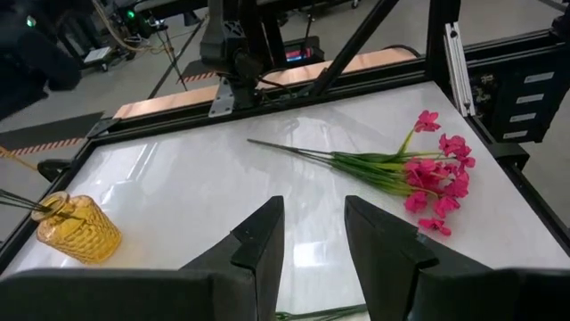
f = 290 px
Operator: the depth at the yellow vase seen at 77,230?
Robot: 37.7 cm.
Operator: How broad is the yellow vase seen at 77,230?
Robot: 9.9 cm.
